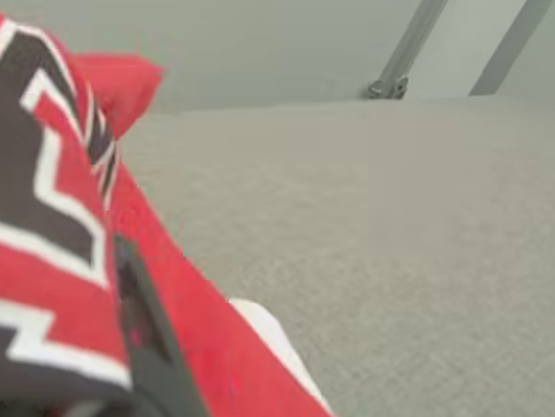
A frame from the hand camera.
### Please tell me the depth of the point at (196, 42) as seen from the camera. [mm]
845

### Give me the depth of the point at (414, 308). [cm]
29

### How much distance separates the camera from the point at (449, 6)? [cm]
113

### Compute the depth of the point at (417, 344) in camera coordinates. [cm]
27

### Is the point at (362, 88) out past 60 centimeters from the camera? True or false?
true

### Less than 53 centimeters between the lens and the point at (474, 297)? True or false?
true

